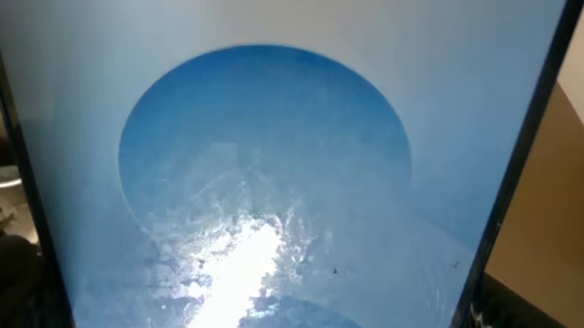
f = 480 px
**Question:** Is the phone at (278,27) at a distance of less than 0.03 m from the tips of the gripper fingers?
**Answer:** No

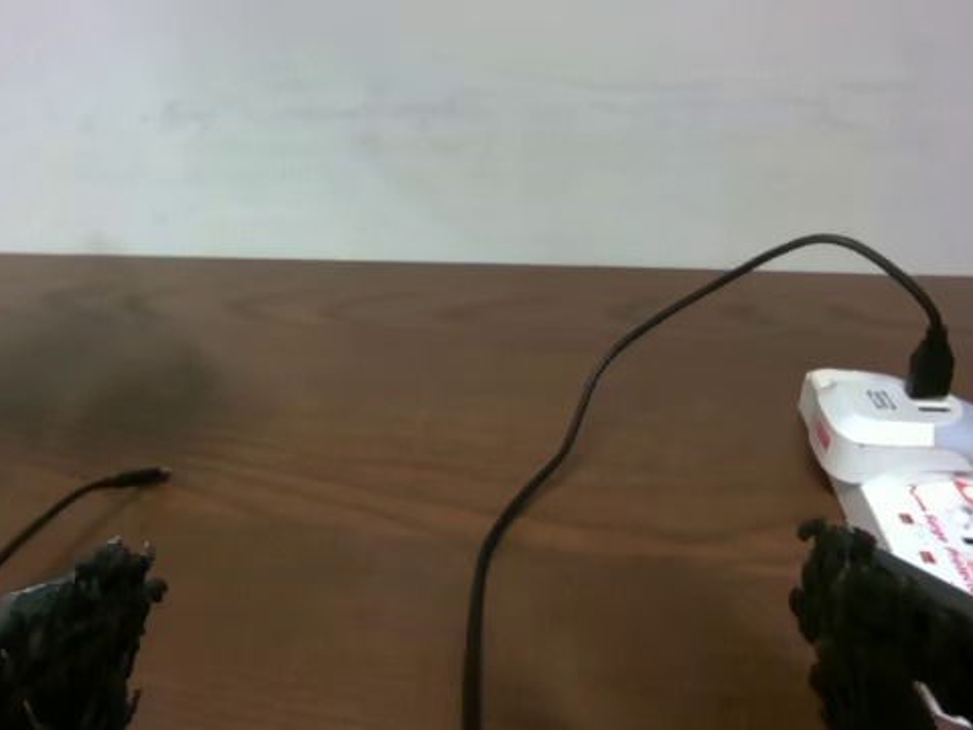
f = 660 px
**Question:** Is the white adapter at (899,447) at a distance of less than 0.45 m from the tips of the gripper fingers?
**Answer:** Yes

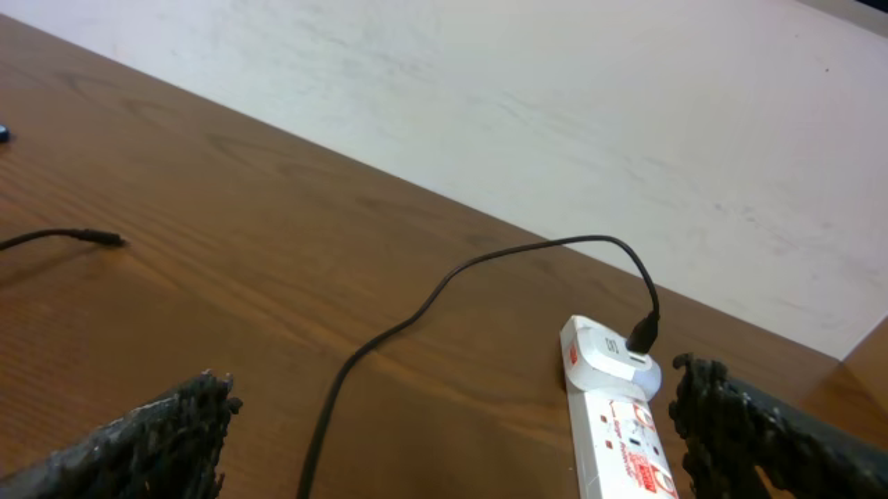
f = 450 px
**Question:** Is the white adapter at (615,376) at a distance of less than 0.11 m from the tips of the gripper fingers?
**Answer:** No

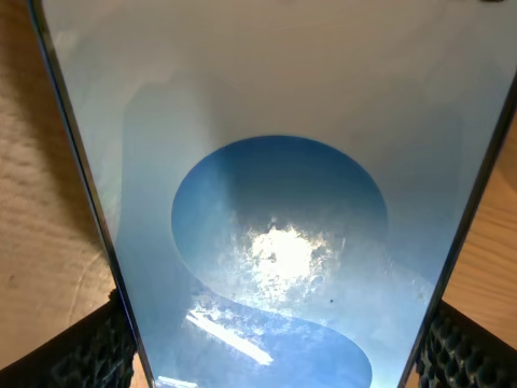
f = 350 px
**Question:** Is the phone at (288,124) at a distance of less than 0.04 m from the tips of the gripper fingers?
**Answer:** No

